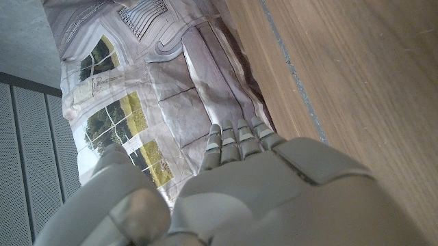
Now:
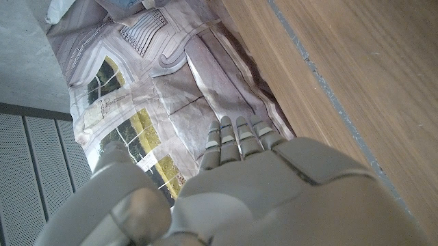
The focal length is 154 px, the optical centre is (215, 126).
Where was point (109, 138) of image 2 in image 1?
[97, 116]
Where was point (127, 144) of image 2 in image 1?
[115, 125]
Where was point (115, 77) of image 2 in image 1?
[110, 57]
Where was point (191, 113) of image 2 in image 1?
[181, 102]
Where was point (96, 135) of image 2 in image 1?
[84, 112]
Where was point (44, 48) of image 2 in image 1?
[39, 17]
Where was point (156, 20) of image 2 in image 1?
[156, 6]
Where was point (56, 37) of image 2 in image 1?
[53, 9]
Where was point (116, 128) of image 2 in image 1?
[105, 107]
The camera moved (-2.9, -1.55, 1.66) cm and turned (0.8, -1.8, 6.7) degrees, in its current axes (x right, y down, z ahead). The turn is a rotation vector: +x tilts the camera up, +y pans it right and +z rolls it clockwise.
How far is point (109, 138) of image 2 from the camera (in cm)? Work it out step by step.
Match in image 1: (97, 116)
Lens distortion: small
With the camera's turn undone = (97, 116) rotated by (-0.8, 1.8, -6.7) degrees = (104, 132)
Parallax in y = 132 − 138 = -6 px, too small to triangulate
Depth by eye ≈ 56.5 cm
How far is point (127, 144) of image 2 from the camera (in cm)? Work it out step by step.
Match in image 1: (115, 125)
Lens distortion: small
With the camera's turn undone = (115, 125) rotated by (-0.8, 1.8, -6.7) degrees = (122, 138)
Parallax in y = 138 − 144 = -6 px, too small to triangulate
Depth by eye ≈ 55.5 cm
